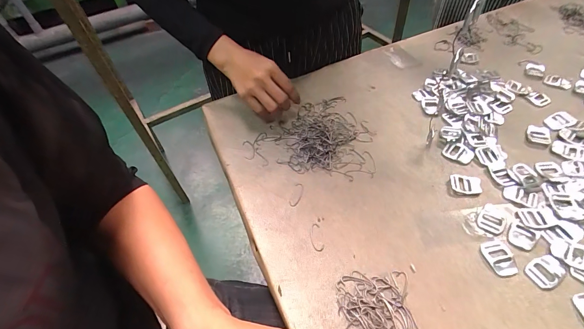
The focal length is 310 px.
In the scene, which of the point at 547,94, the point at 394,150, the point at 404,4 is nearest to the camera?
the point at 394,150

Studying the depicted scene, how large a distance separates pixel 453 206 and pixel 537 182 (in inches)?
4.75

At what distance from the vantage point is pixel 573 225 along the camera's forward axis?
360mm

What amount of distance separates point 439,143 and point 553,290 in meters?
0.223

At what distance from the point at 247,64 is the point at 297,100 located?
0.309ft

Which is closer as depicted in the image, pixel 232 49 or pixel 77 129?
pixel 77 129

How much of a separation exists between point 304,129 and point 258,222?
176 mm

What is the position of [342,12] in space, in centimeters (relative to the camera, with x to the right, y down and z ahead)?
(8.8, -26.6, 53.9)

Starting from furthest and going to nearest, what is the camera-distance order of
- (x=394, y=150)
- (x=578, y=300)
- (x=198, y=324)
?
1. (x=394, y=150)
2. (x=578, y=300)
3. (x=198, y=324)

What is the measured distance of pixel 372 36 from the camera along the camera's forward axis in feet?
5.985

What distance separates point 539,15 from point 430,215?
0.659 meters

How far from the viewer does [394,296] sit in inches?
12.94

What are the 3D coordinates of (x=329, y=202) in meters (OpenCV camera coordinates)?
(0.050, 0.051, 0.405)

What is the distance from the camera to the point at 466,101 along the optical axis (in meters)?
0.502

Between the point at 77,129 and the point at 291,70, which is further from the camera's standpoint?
the point at 291,70

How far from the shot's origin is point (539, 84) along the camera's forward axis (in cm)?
55.1

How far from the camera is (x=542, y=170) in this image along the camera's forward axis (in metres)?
0.421

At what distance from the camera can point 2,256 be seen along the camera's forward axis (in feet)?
0.536

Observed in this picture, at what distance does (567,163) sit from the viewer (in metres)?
0.427

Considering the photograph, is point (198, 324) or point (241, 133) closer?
point (198, 324)

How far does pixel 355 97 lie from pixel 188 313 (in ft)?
1.453

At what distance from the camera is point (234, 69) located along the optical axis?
45.4cm

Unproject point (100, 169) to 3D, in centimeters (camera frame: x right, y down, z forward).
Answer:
(-16.9, 0.5, 27.1)
